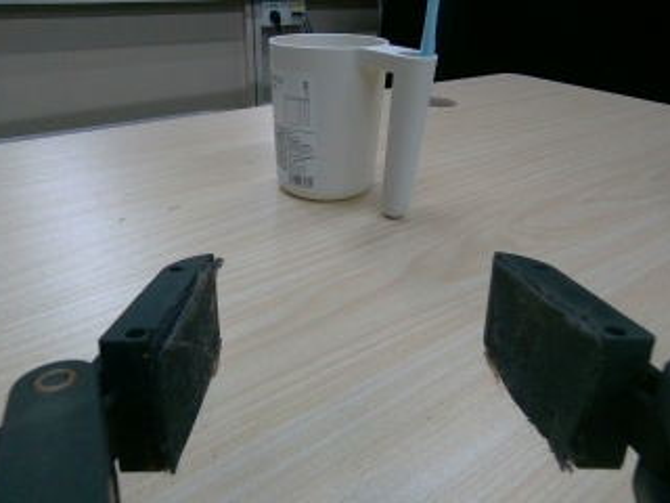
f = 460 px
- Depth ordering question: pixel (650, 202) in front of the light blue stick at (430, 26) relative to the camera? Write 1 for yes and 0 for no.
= 0
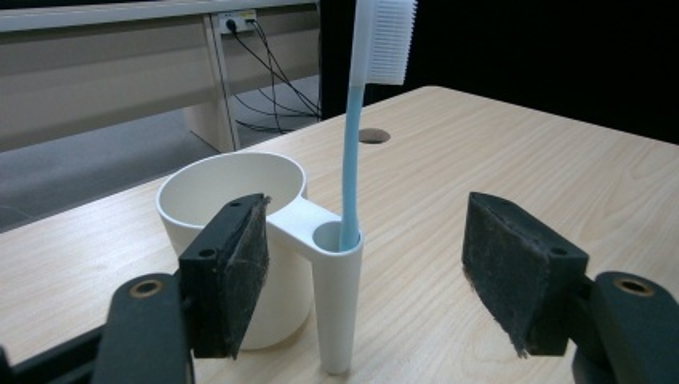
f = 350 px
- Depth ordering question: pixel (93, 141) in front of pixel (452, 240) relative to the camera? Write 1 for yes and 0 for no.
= 0
